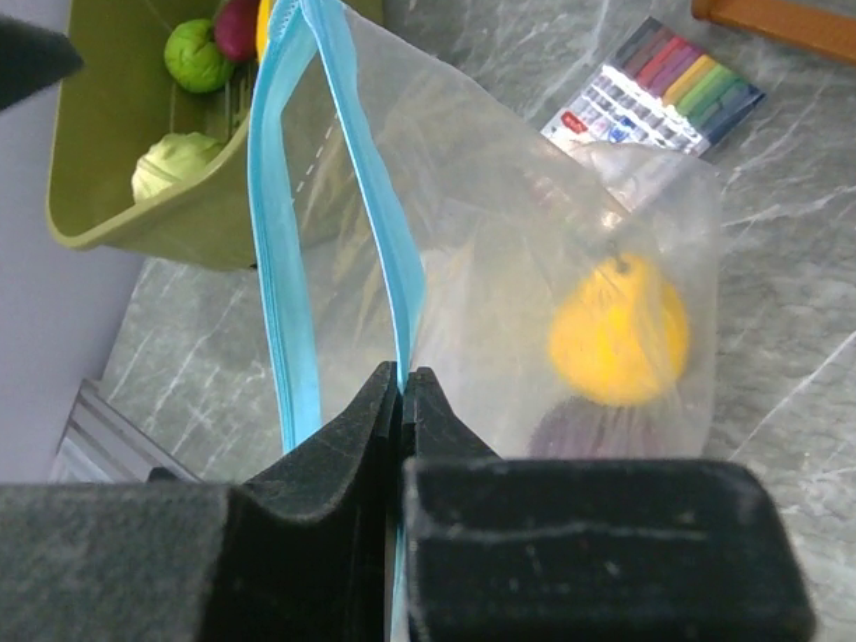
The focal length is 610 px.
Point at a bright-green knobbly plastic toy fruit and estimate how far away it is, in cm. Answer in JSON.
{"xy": [197, 65], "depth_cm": 60.5}
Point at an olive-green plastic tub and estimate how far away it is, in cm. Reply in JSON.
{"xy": [123, 104], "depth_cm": 58.2}
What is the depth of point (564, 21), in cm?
45.9
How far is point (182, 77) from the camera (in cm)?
61.5
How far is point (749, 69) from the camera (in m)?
0.38
